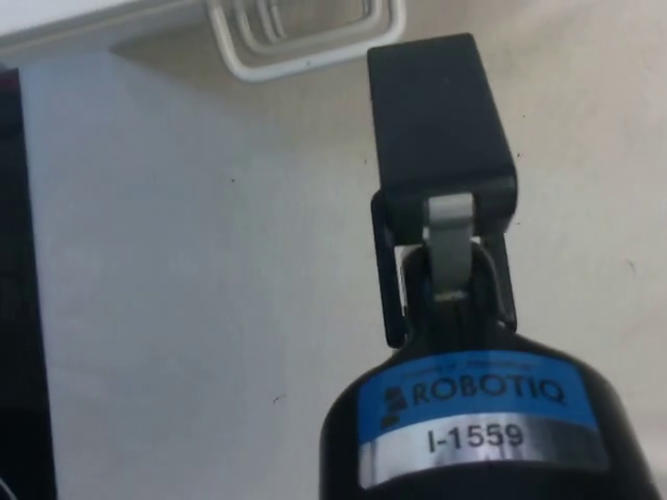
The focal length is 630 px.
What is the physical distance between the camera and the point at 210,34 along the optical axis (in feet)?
1.675

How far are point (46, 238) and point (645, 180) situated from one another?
1.722 ft

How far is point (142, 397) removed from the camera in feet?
2.073

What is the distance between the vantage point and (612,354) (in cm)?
59.8

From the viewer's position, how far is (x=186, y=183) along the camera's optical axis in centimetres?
55.4

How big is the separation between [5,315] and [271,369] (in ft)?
3.704

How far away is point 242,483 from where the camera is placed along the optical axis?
0.664m

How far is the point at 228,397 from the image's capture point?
2.064 feet

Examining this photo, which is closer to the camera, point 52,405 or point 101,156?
point 101,156

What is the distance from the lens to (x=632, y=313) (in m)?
0.583

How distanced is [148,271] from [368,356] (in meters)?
0.221

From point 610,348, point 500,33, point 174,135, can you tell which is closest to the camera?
point 500,33

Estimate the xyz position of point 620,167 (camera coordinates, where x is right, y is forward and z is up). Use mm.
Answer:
(239, 536, 79)

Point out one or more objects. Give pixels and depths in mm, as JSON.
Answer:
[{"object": "stacked handles", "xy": [303, 42], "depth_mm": 498}]

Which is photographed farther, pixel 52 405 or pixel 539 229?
pixel 52 405

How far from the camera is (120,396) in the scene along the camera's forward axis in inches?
24.88

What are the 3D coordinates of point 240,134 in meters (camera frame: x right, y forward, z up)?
(-0.081, 0.537, 0.107)

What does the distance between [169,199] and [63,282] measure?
13.3cm
